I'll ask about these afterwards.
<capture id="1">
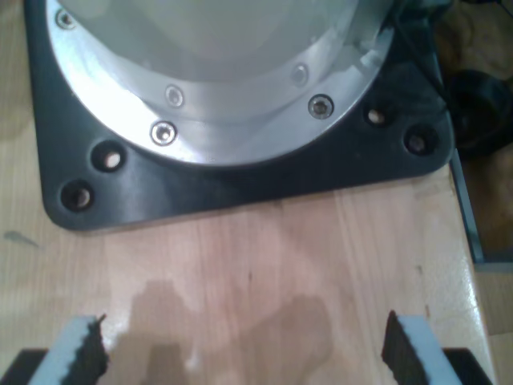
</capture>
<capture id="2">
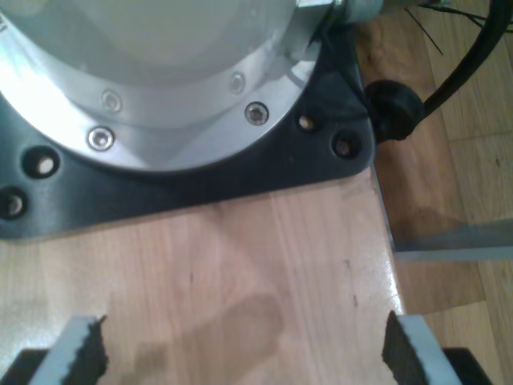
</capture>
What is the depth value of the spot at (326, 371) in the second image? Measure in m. 0.177 meters
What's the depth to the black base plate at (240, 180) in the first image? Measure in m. 0.158 meters
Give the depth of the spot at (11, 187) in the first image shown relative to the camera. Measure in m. 0.176 meters
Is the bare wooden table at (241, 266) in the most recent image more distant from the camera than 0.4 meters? No
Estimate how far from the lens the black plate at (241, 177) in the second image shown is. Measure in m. 0.166 meters
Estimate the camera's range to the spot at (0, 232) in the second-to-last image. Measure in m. 0.174 meters
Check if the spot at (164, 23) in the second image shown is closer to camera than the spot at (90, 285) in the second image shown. Yes
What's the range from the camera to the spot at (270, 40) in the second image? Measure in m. 0.102 meters
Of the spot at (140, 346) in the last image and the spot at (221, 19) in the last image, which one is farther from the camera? The spot at (140, 346) in the last image
